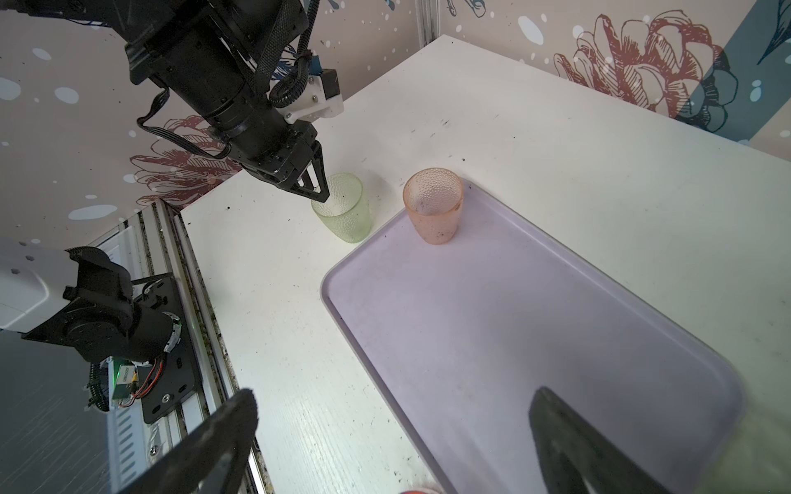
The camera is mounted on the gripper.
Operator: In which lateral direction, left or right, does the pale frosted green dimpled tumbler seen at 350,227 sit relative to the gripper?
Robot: left
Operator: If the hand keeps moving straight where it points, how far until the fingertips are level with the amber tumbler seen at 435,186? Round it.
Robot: 0.30 m
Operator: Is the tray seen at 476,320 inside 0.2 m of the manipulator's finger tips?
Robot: no
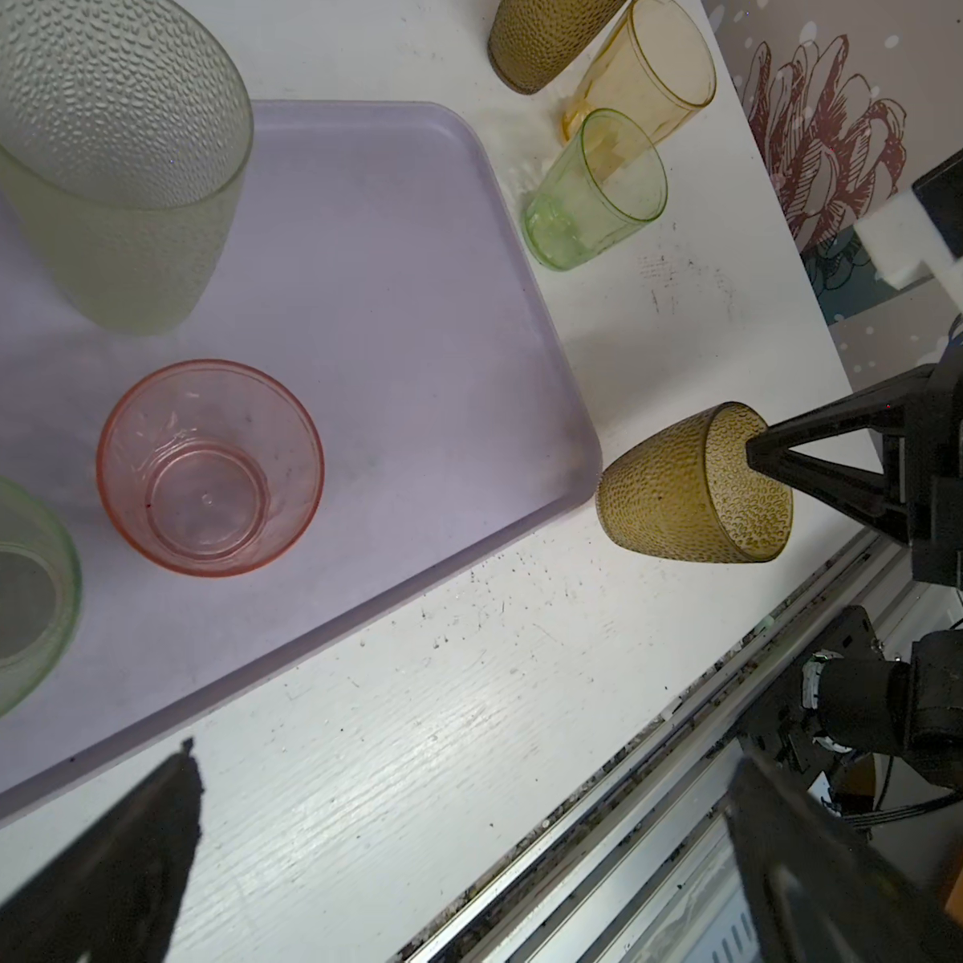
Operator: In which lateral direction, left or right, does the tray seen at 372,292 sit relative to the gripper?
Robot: left
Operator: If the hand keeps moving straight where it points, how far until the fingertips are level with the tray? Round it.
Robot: 0.27 m
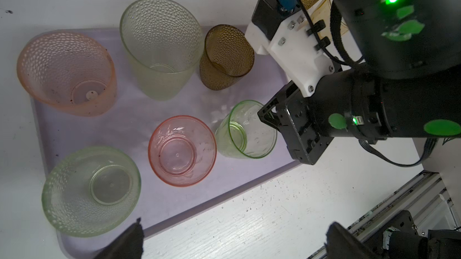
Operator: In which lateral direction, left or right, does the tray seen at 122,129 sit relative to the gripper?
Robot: left
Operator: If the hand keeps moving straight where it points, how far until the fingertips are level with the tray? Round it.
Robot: 0.17 m
